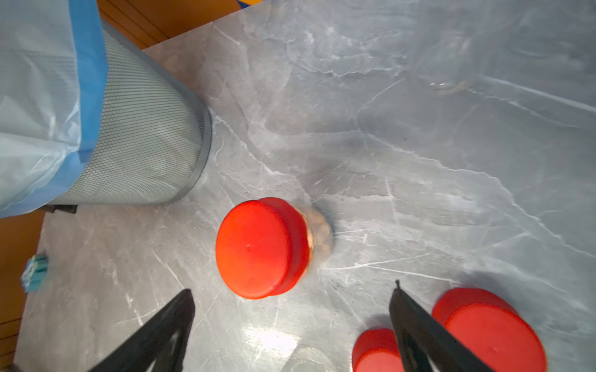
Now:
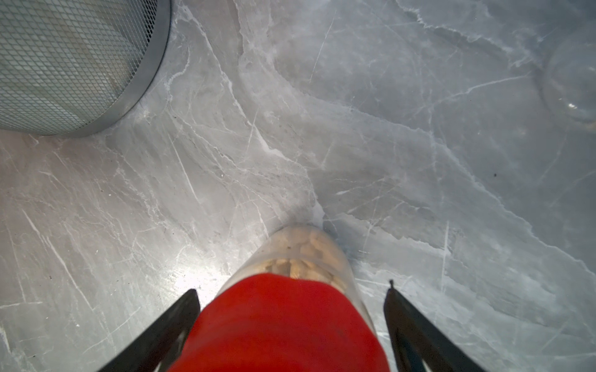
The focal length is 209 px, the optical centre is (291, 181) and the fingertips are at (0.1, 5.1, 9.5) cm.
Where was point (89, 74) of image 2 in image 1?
[180, 163]
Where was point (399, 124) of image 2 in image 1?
[339, 131]
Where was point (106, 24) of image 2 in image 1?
[184, 139]
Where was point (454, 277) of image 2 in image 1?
[402, 211]
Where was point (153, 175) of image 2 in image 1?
[214, 209]
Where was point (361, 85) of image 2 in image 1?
[313, 119]
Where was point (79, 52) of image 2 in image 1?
[176, 154]
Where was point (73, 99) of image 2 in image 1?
[174, 178]
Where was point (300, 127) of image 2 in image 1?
[286, 154]
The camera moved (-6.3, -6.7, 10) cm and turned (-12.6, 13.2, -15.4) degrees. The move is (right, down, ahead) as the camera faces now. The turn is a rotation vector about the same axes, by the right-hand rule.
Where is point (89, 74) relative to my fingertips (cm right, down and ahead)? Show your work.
In image 1: (180, 163)
Lens distortion: small
With the camera's turn undone = (180, 163) rotated by (12.6, -13.2, 15.4) degrees = (116, 63)
Parallax in x = 116 - 89 = 27 px
Pixels from centre = 116 - 291 = -175 px
Depth = (focal length * move right - pixels from centre * move ahead) / parallax = (209 * (-6.3) - (-175) * 10) / 27 = (-1316.7 - (-1750)) / 27 = 433.3 / 27 = 16.0 cm
Right of the camera ≈ -15.6 cm
Down from the camera ≈ -7.6 cm
Offset = (right, down, depth) - fingertips = (-15.6, -7.6, 16.0) - (0.1, 5.1, 9.5) = (-15.7, -12.7, 6.5) cm
Is that point where the fingertips would close? no
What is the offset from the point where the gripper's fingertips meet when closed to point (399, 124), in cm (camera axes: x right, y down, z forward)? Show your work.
In image 1: (339, 131)
Lens distortion: small
With the camera's turn undone = (339, 131) rotated by (12.6, -13.2, 15.4) degrees = (310, 91)
Parallax in x = 310 - 399 = -89 px
Pixels from centre = 310 - 291 = 19 px
Depth = (focal length * move right - pixels from centre * move ahead) / parallax = (209 * (-6.3) - 19 * 10) / (-89) = (-1316.7 - 190) / (-89) = -1506.7 / (-89) = 16.9 cm
Right of the camera ≈ 8.7 cm
Down from the camera ≈ -4.4 cm
Offset = (right, down, depth) - fingertips = (8.7, -4.4, 16.9) - (0.1, 5.1, 9.5) = (8.6, -9.5, 7.4) cm
Is that point where the fingertips would close? no
